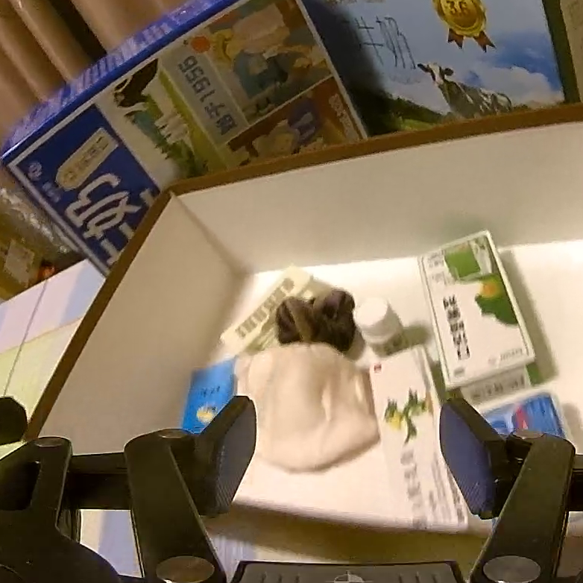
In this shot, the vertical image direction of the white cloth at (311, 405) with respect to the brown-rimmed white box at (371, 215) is down.
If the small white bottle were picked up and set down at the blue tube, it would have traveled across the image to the left.
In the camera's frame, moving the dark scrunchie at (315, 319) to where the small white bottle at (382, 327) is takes 4 centimetres right, 0 centimetres down and 2 centimetres back.
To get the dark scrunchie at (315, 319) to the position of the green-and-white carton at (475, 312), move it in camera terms 10 centimetres right, 1 centimetre up and 3 centimetres back.
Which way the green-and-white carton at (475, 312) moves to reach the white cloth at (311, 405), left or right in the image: left.
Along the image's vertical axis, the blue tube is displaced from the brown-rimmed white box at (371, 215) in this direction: down.
